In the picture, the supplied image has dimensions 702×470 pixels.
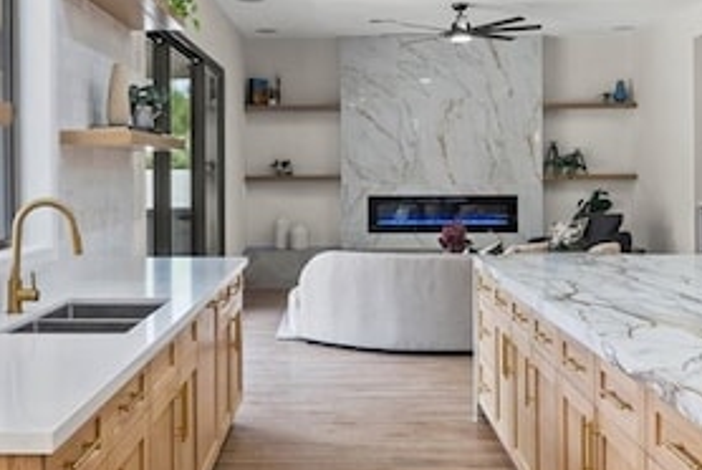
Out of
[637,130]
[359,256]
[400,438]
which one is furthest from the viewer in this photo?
[637,130]

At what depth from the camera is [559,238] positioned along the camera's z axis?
8.91 metres

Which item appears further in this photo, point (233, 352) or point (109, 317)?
point (233, 352)

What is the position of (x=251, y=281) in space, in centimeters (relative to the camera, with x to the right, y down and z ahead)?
(-109, 52, 1076)

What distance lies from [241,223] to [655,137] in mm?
4588

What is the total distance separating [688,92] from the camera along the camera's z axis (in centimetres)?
854

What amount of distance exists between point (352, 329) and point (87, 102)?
3.25 meters

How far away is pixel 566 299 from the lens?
3.06m

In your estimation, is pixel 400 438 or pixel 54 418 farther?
pixel 400 438

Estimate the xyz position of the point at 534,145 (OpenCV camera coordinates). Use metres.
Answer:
(2.07, -1.01, 10.22)

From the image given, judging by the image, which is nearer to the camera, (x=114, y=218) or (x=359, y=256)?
(x=114, y=218)

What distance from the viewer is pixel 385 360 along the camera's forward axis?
6.55 metres

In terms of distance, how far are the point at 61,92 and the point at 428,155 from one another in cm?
686

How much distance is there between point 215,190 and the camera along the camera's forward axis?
358 inches

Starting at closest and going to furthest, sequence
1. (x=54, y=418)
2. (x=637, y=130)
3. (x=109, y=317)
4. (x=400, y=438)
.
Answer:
(x=54, y=418)
(x=109, y=317)
(x=400, y=438)
(x=637, y=130)

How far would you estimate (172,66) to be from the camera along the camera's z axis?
7.16 metres

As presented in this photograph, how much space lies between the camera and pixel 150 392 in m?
2.67

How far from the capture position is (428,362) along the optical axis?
6.43 m

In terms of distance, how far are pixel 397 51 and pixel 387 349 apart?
4563 millimetres

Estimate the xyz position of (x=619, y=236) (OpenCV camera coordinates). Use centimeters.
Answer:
(256, 1, 857)

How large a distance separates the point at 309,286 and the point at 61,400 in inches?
207

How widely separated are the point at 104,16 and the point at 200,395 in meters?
1.87

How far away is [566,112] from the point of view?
10436 mm
